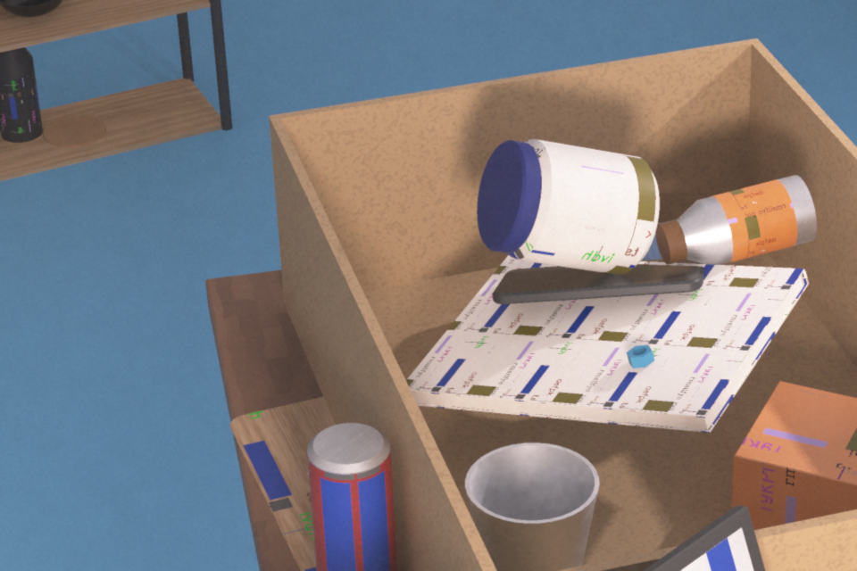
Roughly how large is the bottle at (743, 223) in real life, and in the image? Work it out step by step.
Real size ≈ 11.3 cm
Opposite edges: (658, 245), (813, 205)
Size in the image = sqrt((813 - 658)^2 + (245 - 205)^2) = 160 px
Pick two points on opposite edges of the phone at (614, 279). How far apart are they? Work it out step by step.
Real size ≈ 15.0 cm
Opposite edges: (496, 287), (704, 273)
Size in the image = sqrt((704 - 496)^2 + (287 - 273)^2) = 208 px
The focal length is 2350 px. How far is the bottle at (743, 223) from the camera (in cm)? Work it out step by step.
Distance from the camera = focal length * real size / size in the image = 2350 * 11.3 / 160 = 166.0 cm
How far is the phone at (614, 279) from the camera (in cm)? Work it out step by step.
Distance from the camera = focal length * real size / size in the image = 2350 * 15.0 / 208 = 169.5 cm
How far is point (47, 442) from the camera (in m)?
2.841
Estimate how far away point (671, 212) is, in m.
1.936
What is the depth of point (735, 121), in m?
1.907
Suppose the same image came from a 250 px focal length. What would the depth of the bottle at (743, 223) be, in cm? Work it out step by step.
Distance from the camera = focal length * real size / size in the image = 250 * 11.3 / 160 = 17.7 cm
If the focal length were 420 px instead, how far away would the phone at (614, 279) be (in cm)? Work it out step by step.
Distance from the camera = focal length * real size / size in the image = 420 * 15.0 / 208 = 30.3 cm
